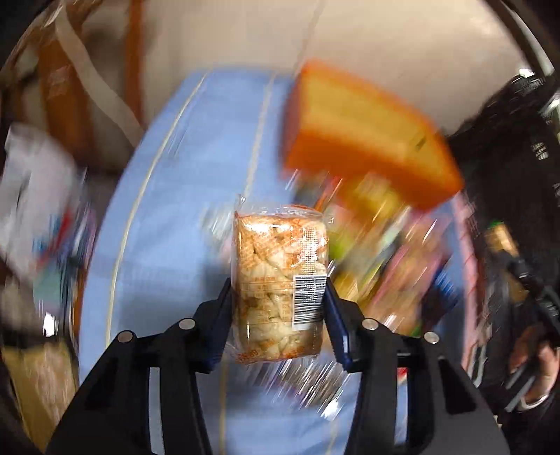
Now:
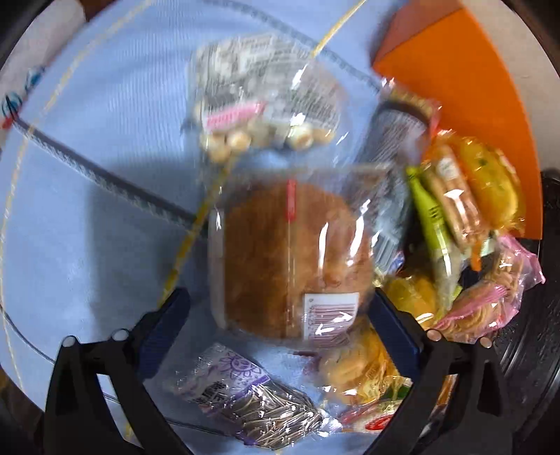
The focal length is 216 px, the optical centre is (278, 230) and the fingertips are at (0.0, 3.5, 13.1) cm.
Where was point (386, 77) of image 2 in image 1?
[295, 170]
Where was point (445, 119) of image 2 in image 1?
[336, 172]
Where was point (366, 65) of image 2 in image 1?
[278, 175]
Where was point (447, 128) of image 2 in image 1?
[339, 179]
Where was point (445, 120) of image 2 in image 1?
[336, 173]
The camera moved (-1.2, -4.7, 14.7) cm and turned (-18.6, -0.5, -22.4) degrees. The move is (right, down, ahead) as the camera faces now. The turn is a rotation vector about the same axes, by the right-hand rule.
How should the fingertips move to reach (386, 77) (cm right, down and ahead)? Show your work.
Same point in image 1: (295, 170)
Lens distortion: too large to triangulate
Estimated depth ≈ 13.8 cm
Right of the camera ≈ 9.7 cm
Down from the camera ≈ -13.7 cm
Offset = (right, down, depth) − fingertips = (9.7, -13.7, 13.8) − (0.0, 3.5, 13.1) = (9.7, -17.2, 0.7) cm
Between the fingers? no
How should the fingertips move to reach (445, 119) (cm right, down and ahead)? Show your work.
Same point in image 1: (336, 172)
Lens distortion: too large to triangulate
Estimated depth ≈ 13.6 cm
Right of the camera ≈ 15.7 cm
Down from the camera ≈ -10.4 cm
Offset = (right, down, depth) − fingertips = (15.7, -10.4, 13.6) − (0.0, 3.5, 13.1) = (15.7, -13.9, 0.5) cm
Between the fingers? no
